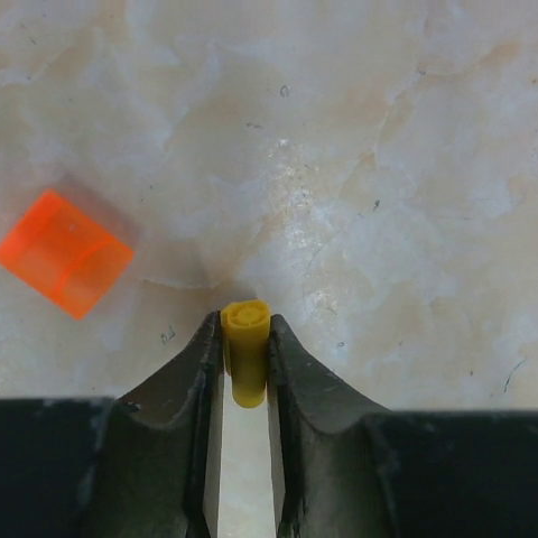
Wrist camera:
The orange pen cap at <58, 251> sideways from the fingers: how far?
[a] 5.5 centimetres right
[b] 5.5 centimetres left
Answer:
[b] 5.5 centimetres left
